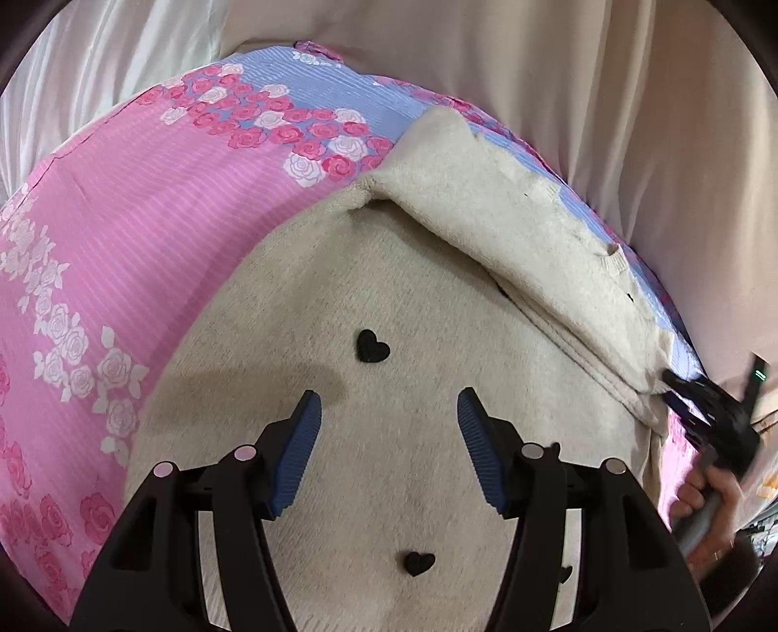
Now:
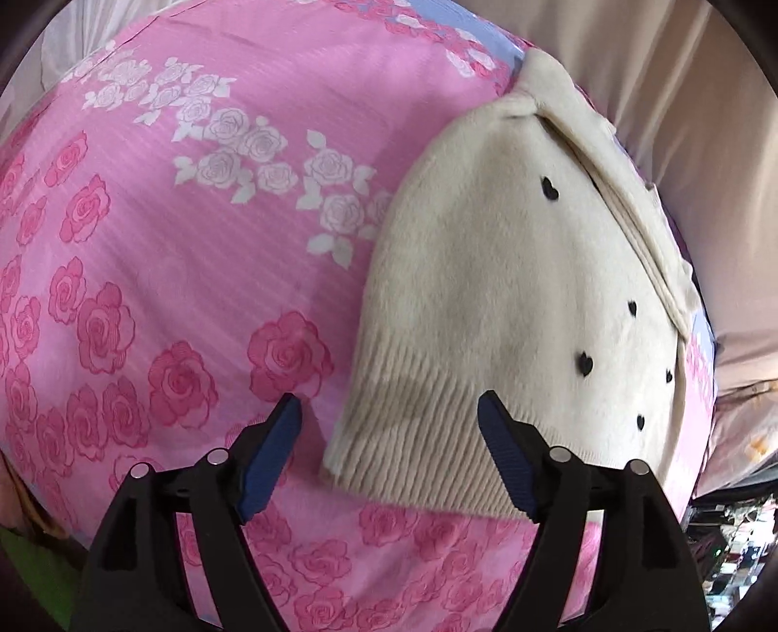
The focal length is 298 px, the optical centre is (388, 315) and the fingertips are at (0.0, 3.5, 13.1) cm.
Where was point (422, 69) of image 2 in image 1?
[242, 197]
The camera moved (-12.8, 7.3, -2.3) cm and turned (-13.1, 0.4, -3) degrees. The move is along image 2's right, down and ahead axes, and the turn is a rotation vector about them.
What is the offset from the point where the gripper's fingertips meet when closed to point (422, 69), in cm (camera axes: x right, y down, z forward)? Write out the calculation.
Same point in image 1: (242, 197)
Lens distortion: too large to triangulate
Depth by eye ≈ 18.0 cm
Right of the camera ≈ 2.8 cm
Down from the camera ≈ -20.2 cm
Offset = (right, down, depth) - fingertips = (2.8, -20.2, 18.0) - (0.0, 3.5, 13.1) = (2.8, -23.7, 4.9) cm
Would closing now pinch that exact spot? no
